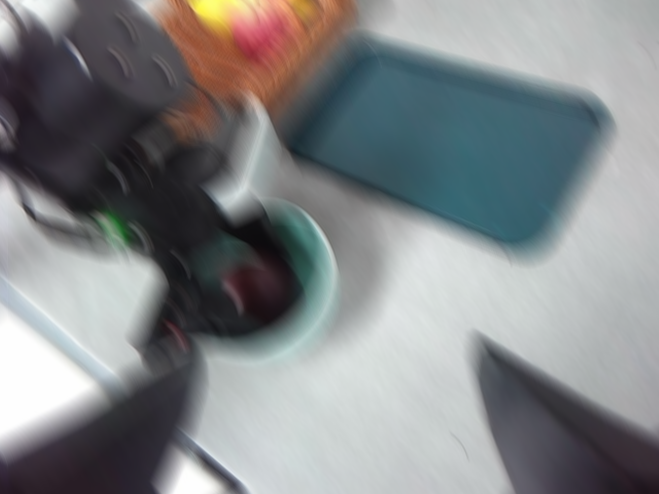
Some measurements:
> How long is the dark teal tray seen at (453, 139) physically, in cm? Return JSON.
{"result_cm": 27.5}
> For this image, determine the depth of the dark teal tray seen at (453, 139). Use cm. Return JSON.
{"result_cm": 43.1}
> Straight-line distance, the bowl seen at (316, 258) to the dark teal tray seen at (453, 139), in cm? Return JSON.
{"result_cm": 17.6}
